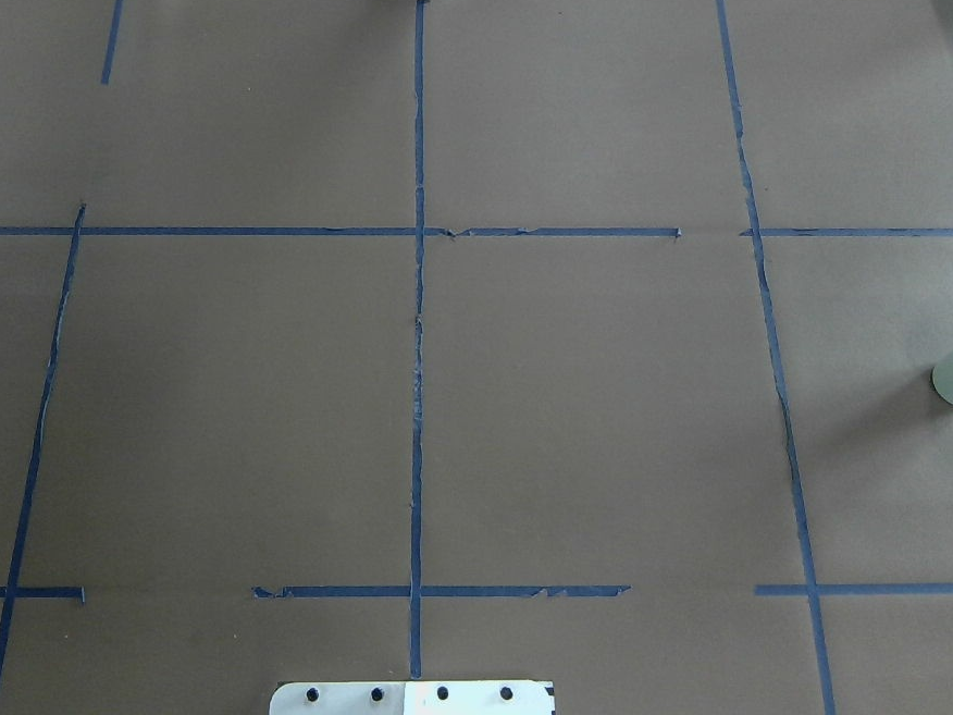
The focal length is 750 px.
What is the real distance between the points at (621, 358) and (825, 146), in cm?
39.1
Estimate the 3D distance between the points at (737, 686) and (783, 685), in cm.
4.4
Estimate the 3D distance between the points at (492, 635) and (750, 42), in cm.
80.5
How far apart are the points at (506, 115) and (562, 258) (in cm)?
20.7
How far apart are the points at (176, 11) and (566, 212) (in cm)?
58.9
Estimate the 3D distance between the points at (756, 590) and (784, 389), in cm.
21.7
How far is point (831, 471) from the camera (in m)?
0.801
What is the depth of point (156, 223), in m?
0.896
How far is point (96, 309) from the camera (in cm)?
85.8
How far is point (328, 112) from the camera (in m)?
0.952
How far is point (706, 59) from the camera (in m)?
0.985
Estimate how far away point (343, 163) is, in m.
0.931
